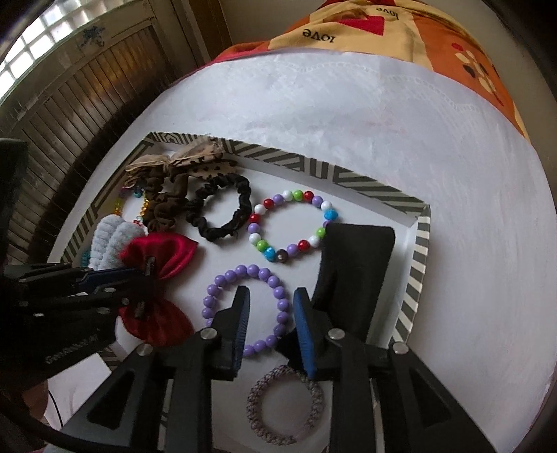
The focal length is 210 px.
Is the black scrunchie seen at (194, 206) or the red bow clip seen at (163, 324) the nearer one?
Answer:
The red bow clip.
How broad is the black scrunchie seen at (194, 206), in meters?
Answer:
0.061 meters.
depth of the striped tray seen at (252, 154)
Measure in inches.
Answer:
7.4 inches.
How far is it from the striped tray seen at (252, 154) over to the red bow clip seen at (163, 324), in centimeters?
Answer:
16.6 centimeters.
